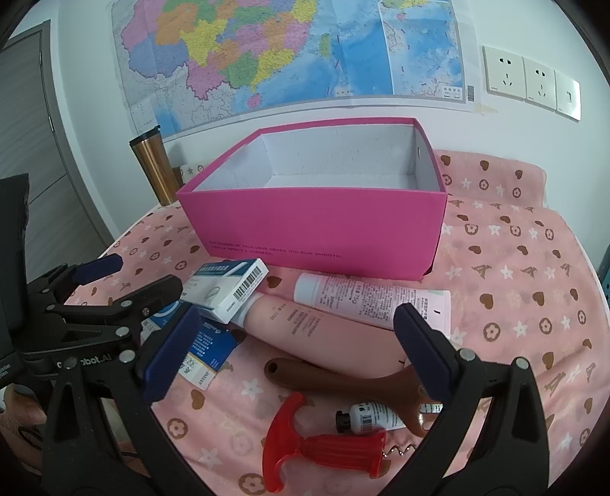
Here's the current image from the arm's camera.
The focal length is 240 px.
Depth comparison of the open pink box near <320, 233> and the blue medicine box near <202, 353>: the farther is the open pink box.
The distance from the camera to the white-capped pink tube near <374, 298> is 188 millimetres.
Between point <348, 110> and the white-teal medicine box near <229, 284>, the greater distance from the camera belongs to point <348, 110>.
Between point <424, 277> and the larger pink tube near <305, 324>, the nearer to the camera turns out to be the larger pink tube near <305, 324>.
